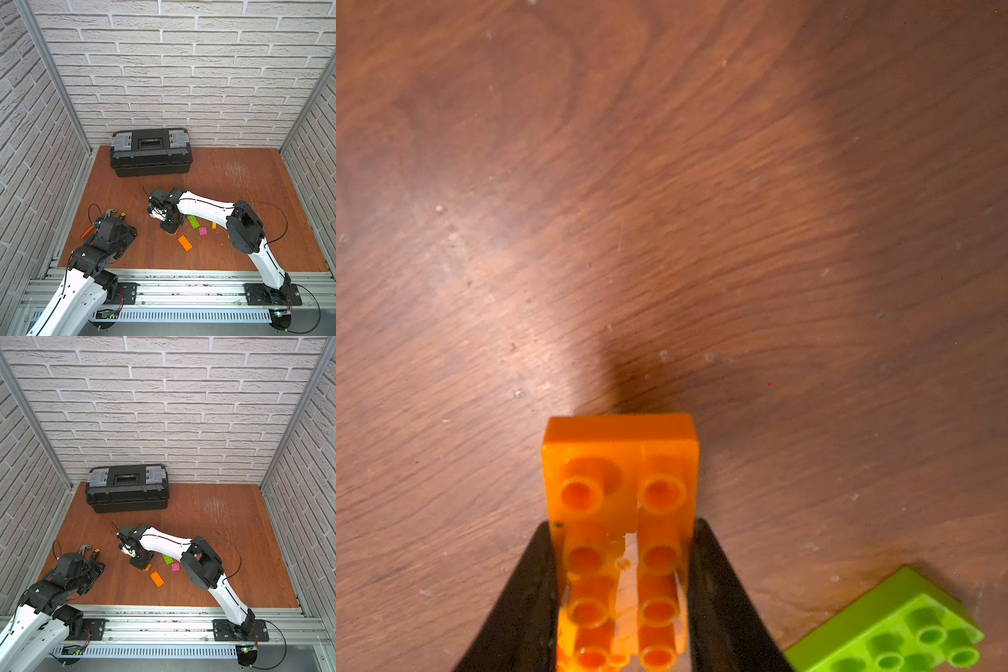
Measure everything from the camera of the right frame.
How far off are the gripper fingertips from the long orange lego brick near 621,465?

About 0.029m from the long orange lego brick near 621,465.

